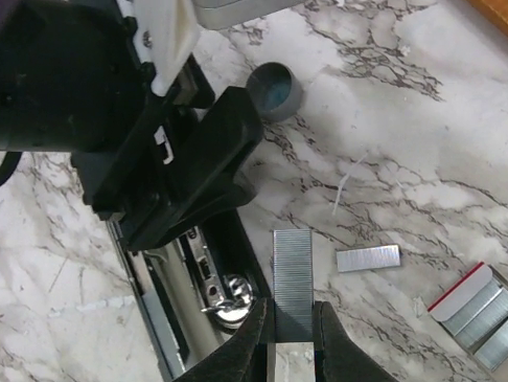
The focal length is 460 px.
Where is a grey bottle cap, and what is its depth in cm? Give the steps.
Location: (274, 88)
Edges: (262, 65), (288, 117)
Apparent span = √((288 - 262)² + (117 - 65)²) = 58 px
Actual span ≈ 3.6 cm
Distance from the camera = focal length · actual span / apparent span = 460 · 3.6 / 58 = 28.6 cm
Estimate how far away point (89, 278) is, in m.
0.32
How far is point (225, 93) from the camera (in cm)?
16.5
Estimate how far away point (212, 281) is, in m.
0.27
